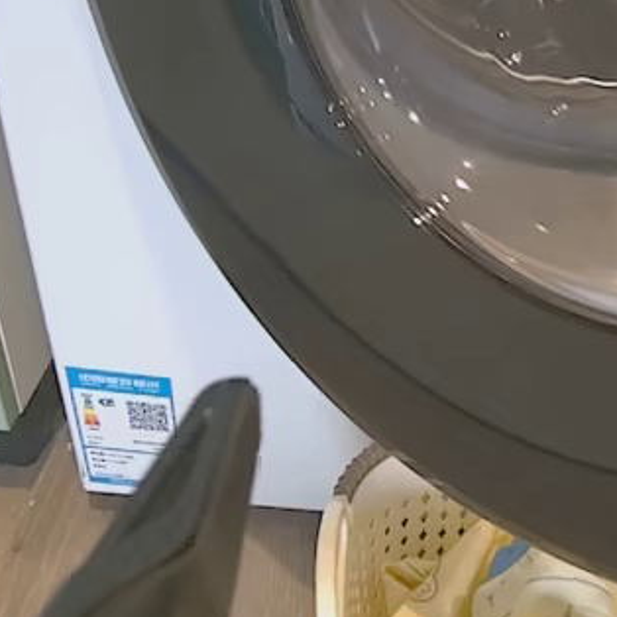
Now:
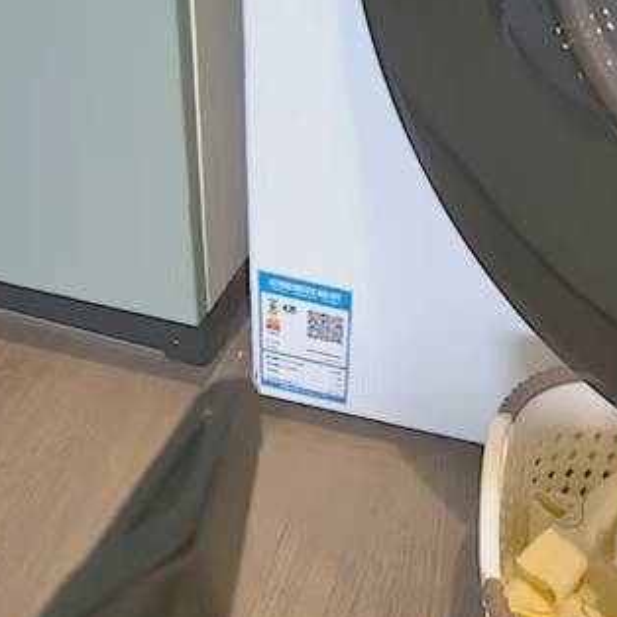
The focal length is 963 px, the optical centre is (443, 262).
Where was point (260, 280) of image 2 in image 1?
[69, 376]
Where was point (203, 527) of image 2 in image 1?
on the gripper
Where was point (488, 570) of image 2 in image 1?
out of view
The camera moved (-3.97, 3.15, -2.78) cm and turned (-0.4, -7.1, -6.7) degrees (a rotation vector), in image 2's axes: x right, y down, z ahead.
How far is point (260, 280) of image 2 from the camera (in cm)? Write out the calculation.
Same point in image 1: (69, 376)
Lens distortion: small
With the camera's turn undone = (69, 376) rotated by (0.4, 7.1, 6.7) degrees = (191, 329)
Parallax in x = 191 - 260 = -69 px
Pixels from centre = 191 - 443 = -252 px
Depth = (focal length * move right - pixels from centre * move ahead) / parallax = (963 * (-3.97) - (-252) * (-2.78)) / (-69) = (-3823.11 - 700.56) / (-69) = -4523.67 / (-69) = 65.6 cm
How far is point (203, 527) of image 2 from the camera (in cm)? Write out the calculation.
Same point in image 1: it moves with the camera, so can't triangulate
Estimated depth ≈ 8.4 cm
